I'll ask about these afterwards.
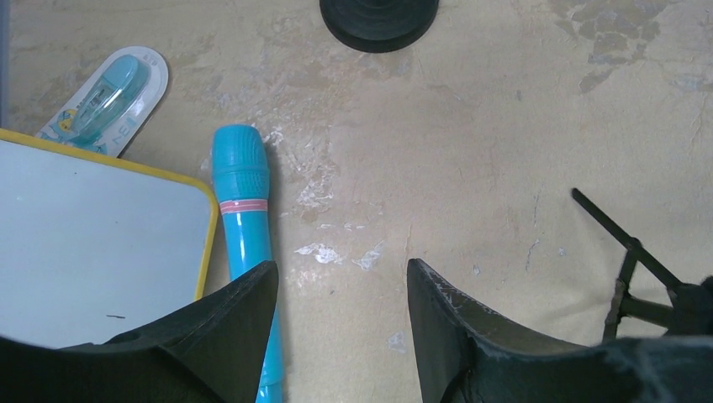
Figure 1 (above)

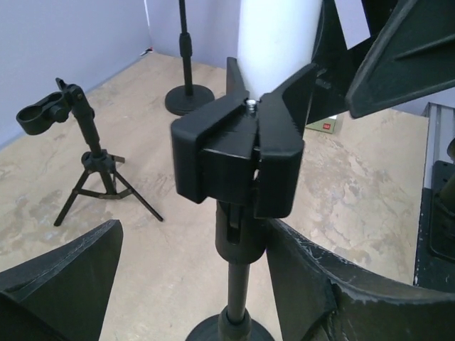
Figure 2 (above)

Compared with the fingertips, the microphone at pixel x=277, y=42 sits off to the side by 34mm to the right.
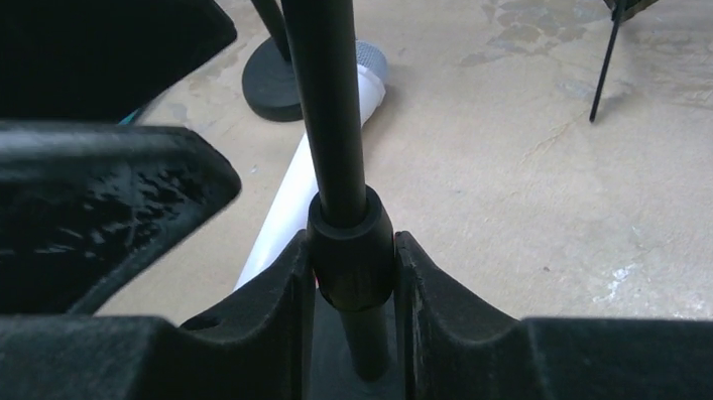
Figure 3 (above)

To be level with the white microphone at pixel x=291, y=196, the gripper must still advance 91mm.
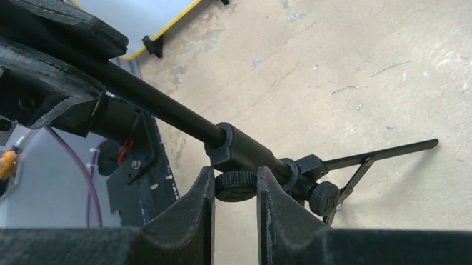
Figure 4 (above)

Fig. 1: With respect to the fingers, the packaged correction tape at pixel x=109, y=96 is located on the left.
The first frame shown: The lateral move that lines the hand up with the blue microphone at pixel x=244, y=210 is 82mm to the left.
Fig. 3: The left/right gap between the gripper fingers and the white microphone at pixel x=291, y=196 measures 42mm to the left.
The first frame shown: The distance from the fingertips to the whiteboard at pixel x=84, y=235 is 182mm.
